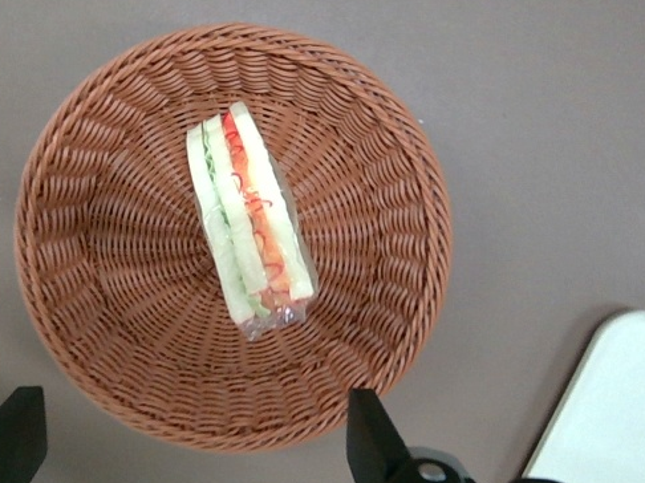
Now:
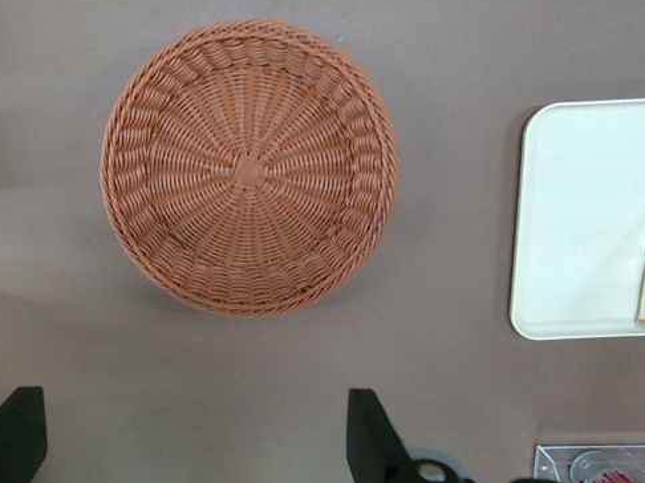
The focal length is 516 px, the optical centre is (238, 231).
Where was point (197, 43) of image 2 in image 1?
[235, 43]
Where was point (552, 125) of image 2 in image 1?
[635, 337]
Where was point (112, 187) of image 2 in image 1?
[35, 190]
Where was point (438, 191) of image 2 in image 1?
[462, 362]
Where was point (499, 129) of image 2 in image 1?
[568, 315]
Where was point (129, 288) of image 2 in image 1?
[13, 326]
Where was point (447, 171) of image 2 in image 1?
[483, 342]
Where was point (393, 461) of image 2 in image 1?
on the gripper
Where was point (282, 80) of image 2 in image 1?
[326, 141]
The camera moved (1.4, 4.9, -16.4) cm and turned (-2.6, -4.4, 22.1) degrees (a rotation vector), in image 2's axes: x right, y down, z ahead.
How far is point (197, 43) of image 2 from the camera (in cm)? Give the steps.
Match in image 1: (235, 43)
Lens distortion: small
Corrected for the turn = (235, 43) rotated by (2.6, 4.4, -22.1) degrees = (198, 25)
Disparity in y = 25 − 43 = -18 px
Pixels from centre = 25 − 231 = -206 px
Depth = (focal length × move down − pixels from centre × move ahead) ÷ disparity = (516 × 4.9 − (-206) × (-16.4)) ÷ (-18) = (2528.4 − 3378.4) ÷ (-18) = -850 ÷ (-18) = 47.2 cm
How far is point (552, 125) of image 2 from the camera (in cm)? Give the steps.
Match in image 1: (635, 337)
Lens distortion: small
Corrected for the turn = (635, 337) rotated by (2.6, 4.4, -22.1) degrees = (708, 145)
Disparity in x = 708 − 552 = 156 px
Pixels from centre = 708 − 238 = 470 px
Depth = (focal length × move right − pixels from centre × move ahead) ÷ disparity = (516 × 1.4 − 470 × (-16.4)) ÷ 156 = (722.4 − (-7708)) ÷ 156 = 8430.4 ÷ 156 = 54.0 cm
